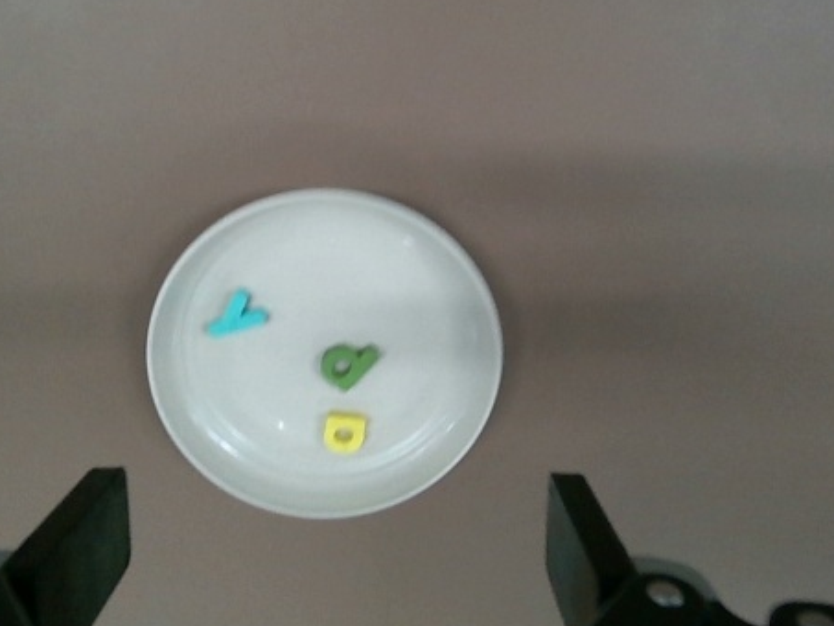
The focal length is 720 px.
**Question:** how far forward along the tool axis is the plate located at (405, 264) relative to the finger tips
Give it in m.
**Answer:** 0.244 m

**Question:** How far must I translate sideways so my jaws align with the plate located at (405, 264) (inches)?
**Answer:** Right: 0.8 in

